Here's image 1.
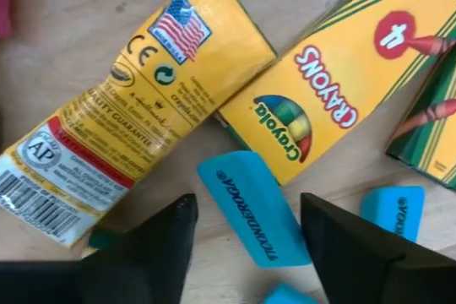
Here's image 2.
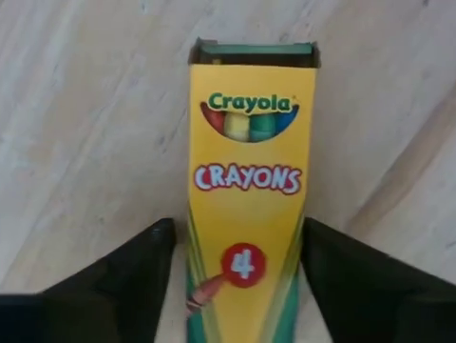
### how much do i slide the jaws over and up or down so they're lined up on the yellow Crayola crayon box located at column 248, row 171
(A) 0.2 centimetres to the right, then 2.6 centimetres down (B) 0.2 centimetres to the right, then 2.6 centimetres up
B

